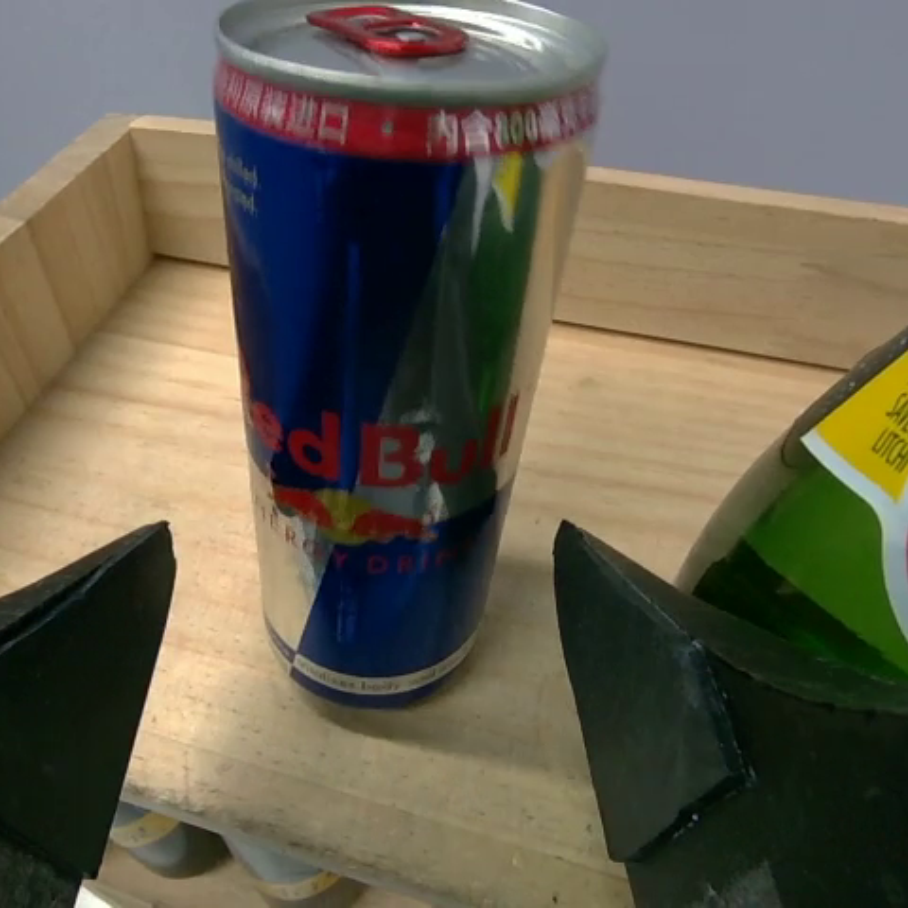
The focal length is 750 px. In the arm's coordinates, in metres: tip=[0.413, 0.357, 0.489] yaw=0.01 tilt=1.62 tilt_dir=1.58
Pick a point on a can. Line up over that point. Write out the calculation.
Can: at (381, 360)
Going straight down, the gripper lands at: (359, 542)
Gap right in the picture: about 0.007 m
Gap up in the picture: about -0.008 m, ignoring height (the point only appears above the landing spot because of the viewpoint)
Picture right, in the arm's axes = (cos(yaw), sin(yaw)) = (cos(0.01), sin(0.01)) = (1.000, 0.010)
Picture up, in the arm's axes = (-sin(yaw), cos(yaw)) = (-0.010, 1.000)
Move = gap right * picture right + gap up * picture up = 0.007 * (1.000, 0.010) + (-0.008) * (-0.010, 1.000) = (0.007, -0.008) m
New position = tip + move = (0.413, 0.357) + (0.007, -0.008) = (0.420, 0.349) m
Distance to move = sqrt(0.007^2 + (-0.008)^2) = 0.011 m
Lined up to begin with (within 0.02 m)? 0.011 < 0.02, so yes
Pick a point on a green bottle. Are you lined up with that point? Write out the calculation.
Green bottle: at (873, 509)
Going straight down, the gripper lands at: (359, 542)
Gap right in the picture: about 0.063 m
Gap up in the picture: about -0.036 m, ignoring height (the point only appears above the landing spot because of the viewpoint)
Picture right, in the arm's axes = (cos(yaw), sin(yaw)) = (cos(0.01), sin(0.01)) = (1.000, 0.010)
Picture up, in the arm's axes = (-sin(yaw), cos(yaw)) = (-0.010, 1.000)
Move = gap right * picture right + gap up * picture up = 0.063 * (1.000, 0.010) + (-0.036) * (-0.010, 1.000) = (0.063, -0.035) m
New position = tip + move = (0.413, 0.357) + (0.063, -0.035) = (0.476, 0.322) m
Distance to move = sqrt(0.063^2 + (-0.035)^2) = 0.072 m
Lined up (within 0.02 m)? 0.072 >= 0.02, so no
